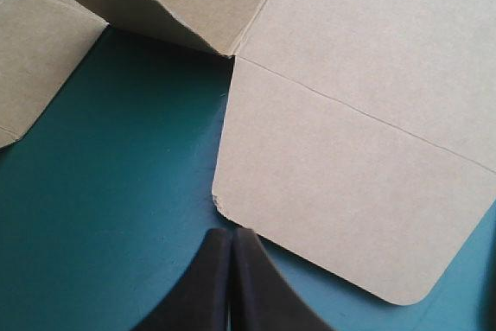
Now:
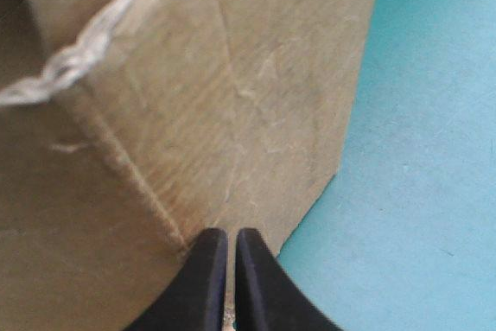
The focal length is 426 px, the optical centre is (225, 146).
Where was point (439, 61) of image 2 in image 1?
out of view
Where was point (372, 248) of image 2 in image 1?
[297, 0]
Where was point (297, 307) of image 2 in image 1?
on the gripper
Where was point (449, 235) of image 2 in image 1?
out of view
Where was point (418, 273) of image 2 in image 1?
[330, 7]
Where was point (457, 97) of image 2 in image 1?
out of view
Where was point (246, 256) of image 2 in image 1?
on the gripper
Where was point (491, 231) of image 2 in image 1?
out of view
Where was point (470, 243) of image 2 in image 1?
out of view
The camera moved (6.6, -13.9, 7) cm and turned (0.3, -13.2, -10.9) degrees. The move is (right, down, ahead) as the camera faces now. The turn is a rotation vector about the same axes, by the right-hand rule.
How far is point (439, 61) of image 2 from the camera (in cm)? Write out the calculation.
In image 1: out of view, so can't triangulate
Depth by eye ≈ 26.3 cm
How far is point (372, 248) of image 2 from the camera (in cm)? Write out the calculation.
In image 1: (297, 0)
Lens distortion: small
Corrected for the turn = (297, 0) rotated by (-0.3, 13.2, 10.9) degrees = (432, 19)
Disparity in y = 19 - 248 = -229 px
Pixels from centre = 19 - 146 = -127 px
Depth = (focal length · move down - pixels from centre · move ahead) / disparity = (426 · (-13.9) - (-127) · 7) / (-229) = (-5921.4 - (-889)) / (-229) = -5032.4 / (-229) = 22.0 cm
